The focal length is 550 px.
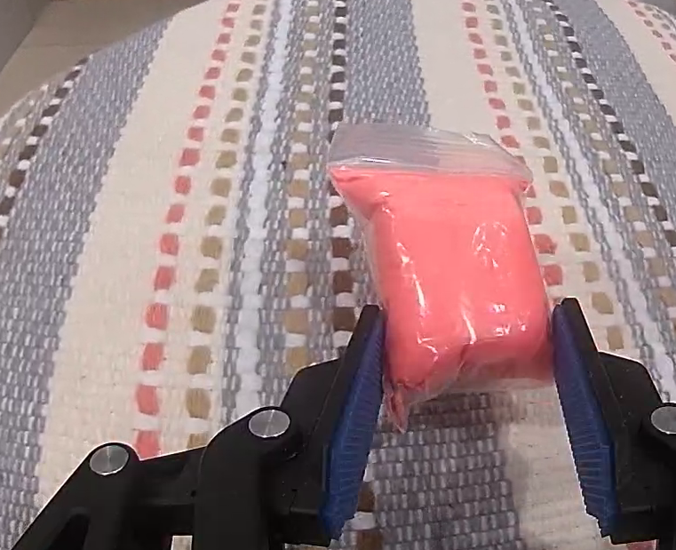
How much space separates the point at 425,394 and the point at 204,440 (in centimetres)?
6.1

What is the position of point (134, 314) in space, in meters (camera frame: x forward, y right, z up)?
(0.156, -0.061, -0.013)

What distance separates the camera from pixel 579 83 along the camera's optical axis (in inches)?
9.23

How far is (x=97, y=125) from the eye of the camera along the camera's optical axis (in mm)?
200

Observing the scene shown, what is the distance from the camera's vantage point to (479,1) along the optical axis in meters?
0.264

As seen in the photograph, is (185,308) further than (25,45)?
No

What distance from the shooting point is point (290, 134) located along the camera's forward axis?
7.98 inches

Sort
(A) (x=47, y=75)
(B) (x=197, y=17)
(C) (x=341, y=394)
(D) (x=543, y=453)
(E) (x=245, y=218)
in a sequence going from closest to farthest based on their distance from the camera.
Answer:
(C) (x=341, y=394) → (D) (x=543, y=453) → (E) (x=245, y=218) → (B) (x=197, y=17) → (A) (x=47, y=75)

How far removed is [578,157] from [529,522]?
147 mm

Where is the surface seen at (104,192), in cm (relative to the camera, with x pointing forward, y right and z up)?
(18.1, -8.5, 2.5)

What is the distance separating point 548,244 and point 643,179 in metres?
0.064

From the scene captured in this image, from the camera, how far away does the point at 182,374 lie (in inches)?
5.77

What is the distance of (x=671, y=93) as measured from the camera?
235 millimetres

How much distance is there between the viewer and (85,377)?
5.65 inches

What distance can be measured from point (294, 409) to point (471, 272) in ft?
0.159

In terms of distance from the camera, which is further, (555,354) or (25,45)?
(25,45)

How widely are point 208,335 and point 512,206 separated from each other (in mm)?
91

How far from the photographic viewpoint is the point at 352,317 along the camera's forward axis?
159 millimetres

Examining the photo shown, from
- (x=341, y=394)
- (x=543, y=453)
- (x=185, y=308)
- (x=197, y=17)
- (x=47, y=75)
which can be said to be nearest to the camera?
(x=341, y=394)

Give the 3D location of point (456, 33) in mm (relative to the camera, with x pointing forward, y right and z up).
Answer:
(250, 56, 121)

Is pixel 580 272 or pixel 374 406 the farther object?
pixel 580 272

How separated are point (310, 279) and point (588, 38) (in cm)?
21.3

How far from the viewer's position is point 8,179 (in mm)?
183
